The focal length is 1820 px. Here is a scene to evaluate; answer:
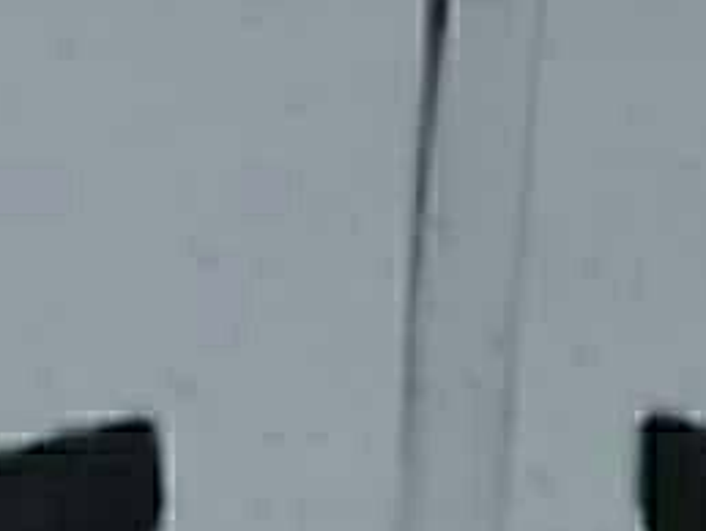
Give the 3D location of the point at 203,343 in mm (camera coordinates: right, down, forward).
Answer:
(-21, 11, 257)

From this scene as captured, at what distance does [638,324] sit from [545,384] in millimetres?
17

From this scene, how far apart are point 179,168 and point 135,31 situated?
0.236ft

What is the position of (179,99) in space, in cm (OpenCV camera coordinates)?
(-3.1, -2.9, 32.8)

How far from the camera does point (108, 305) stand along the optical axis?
0.260m

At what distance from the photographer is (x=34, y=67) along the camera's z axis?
13.58 inches

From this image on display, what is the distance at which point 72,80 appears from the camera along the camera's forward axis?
13.34 inches

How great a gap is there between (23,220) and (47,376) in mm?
42

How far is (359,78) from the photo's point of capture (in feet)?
1.112

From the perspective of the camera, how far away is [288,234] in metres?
0.278

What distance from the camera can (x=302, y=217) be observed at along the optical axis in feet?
0.930

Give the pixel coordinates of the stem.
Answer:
(469,236)

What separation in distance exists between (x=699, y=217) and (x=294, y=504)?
0.082 metres

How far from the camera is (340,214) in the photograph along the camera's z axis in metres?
0.284

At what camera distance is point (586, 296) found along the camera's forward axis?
26.1 cm
